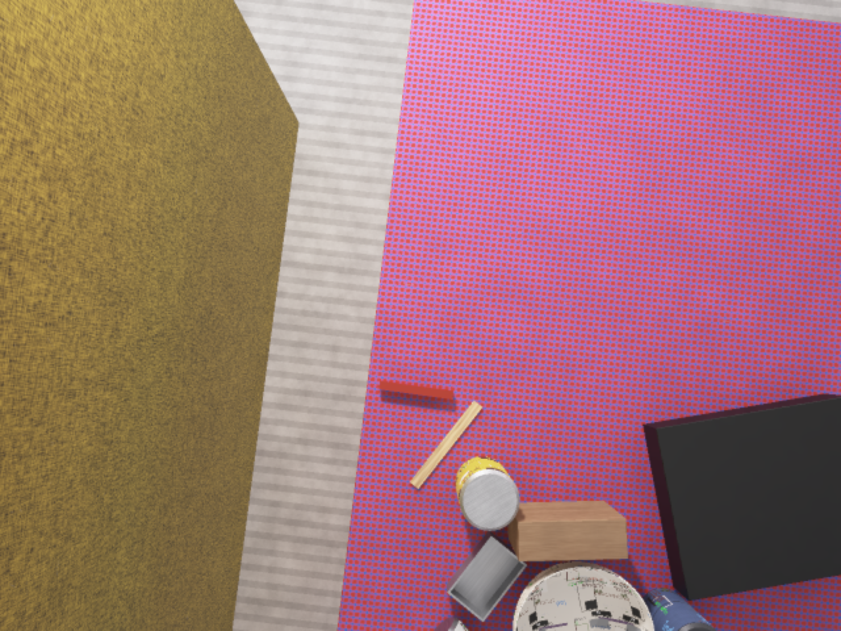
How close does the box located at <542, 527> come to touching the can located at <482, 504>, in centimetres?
0.7

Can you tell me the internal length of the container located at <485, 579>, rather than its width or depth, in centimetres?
8.9

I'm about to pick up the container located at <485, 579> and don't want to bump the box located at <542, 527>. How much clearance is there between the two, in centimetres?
0.8

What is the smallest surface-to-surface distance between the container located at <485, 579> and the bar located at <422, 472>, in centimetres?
11.2

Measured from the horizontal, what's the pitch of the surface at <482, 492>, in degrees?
0

